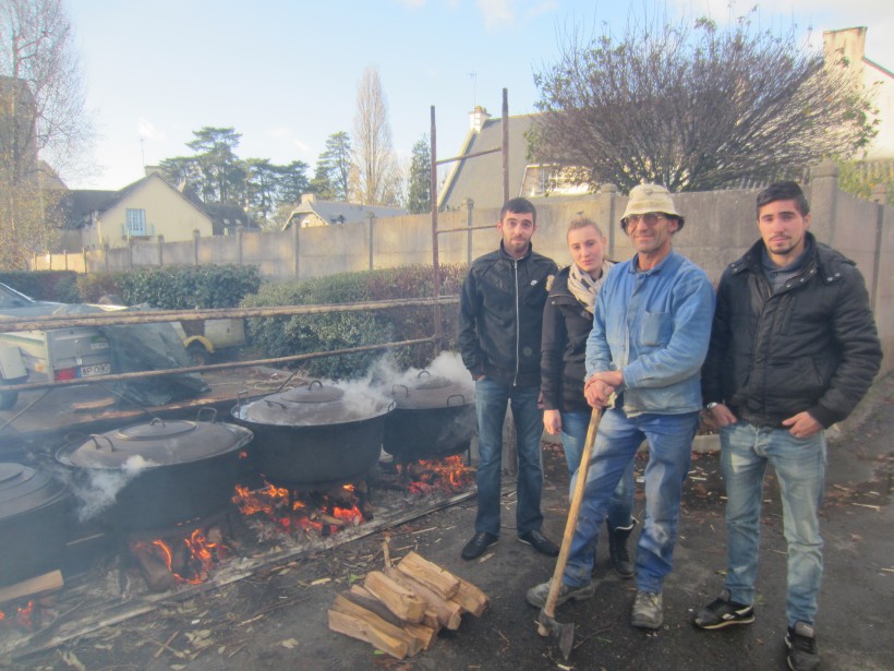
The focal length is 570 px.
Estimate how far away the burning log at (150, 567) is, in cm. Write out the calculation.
Endpoints: (140, 542), (165, 591)
True span ≈ 32.6 cm
Span in pixels = √((165 − 140)² + (591 − 542)²) = 55 px
Depth = focal length × true span ÷ span in pixels = 570 × 32.6 ÷ 55 = 337.9 cm
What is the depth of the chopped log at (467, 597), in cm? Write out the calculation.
Endpoints: (456, 591), (487, 606)
True span ≈ 18.5 cm
Span in pixels = √((487 − 456)² + (606 − 591)²) = 34 px
Depth = focal length × true span ÷ span in pixels = 570 × 18.5 ÷ 34 = 310.1 cm
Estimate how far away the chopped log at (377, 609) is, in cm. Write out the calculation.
Endpoints: (344, 590), (406, 624)
True span ≈ 36.3 cm
Span in pixels = √((406 − 344)² + (624 − 590)²) = 71 px
Depth = focal length × true span ÷ span in pixels = 570 × 36.3 ÷ 71 = 291.4 cm
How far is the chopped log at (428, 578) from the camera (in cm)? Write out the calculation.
Endpoints: (401, 559), (457, 592)
True span ≈ 35.6 cm
Span in pixels = √((457 − 401)² + (592 − 559)²) = 65 px
Depth = focal length × true span ÷ span in pixels = 570 × 35.6 ÷ 65 = 312.2 cm
